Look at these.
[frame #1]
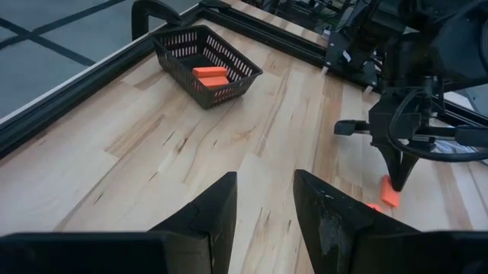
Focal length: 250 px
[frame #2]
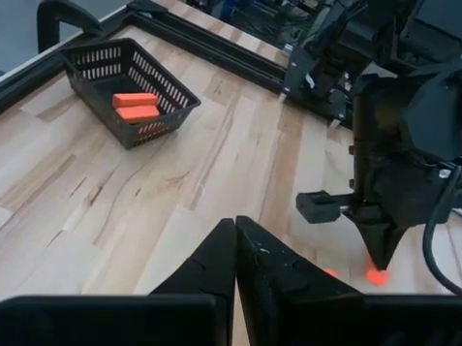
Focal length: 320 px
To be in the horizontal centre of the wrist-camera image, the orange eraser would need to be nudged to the right.
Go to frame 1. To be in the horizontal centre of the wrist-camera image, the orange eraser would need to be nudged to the left.
